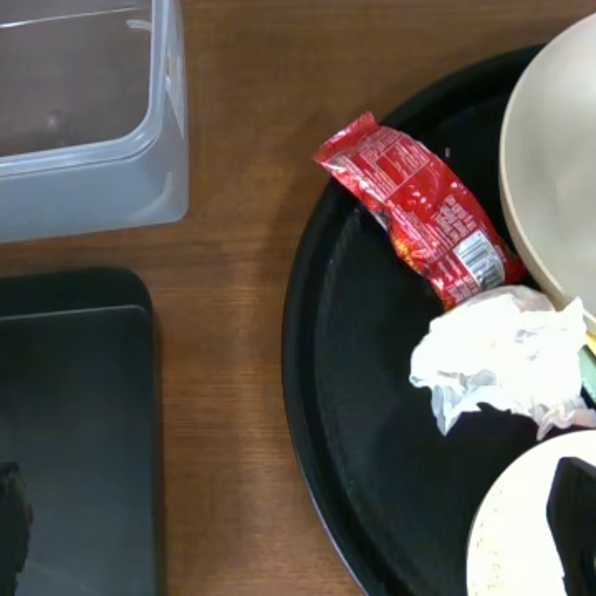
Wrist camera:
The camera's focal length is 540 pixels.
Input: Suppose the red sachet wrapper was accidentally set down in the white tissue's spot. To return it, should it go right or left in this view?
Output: Left.
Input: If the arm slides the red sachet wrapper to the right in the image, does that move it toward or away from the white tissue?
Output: Toward.
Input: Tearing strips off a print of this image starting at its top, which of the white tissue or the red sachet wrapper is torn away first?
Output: The red sachet wrapper.
